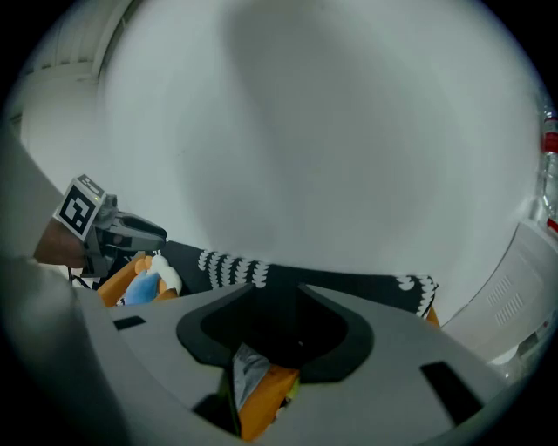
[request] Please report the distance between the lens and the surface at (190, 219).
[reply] 449 mm
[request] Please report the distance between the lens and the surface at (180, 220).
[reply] 488 mm
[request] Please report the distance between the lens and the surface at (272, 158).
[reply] 247 mm
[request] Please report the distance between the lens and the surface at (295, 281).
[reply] 330 mm
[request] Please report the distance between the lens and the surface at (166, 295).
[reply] 353 mm
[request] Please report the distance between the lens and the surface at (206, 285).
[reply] 473 mm
